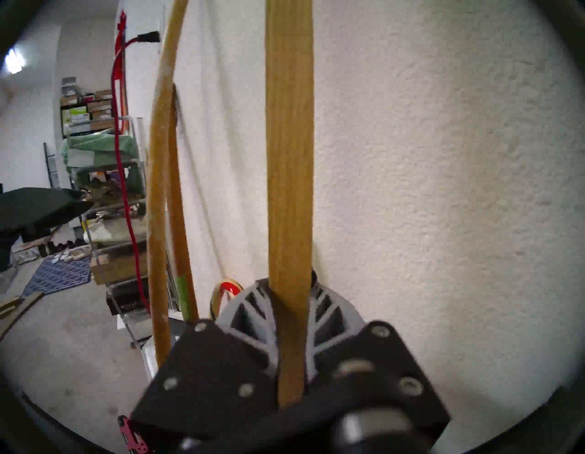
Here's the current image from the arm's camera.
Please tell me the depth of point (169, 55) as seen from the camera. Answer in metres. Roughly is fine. 0.26 metres, roughly.
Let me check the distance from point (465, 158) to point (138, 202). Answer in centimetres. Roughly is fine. Approximately 112 centimetres.
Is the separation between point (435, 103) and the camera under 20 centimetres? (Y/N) Y
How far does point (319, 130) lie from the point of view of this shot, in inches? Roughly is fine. Roughly 7 inches from the viewpoint.
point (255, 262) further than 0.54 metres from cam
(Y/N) N
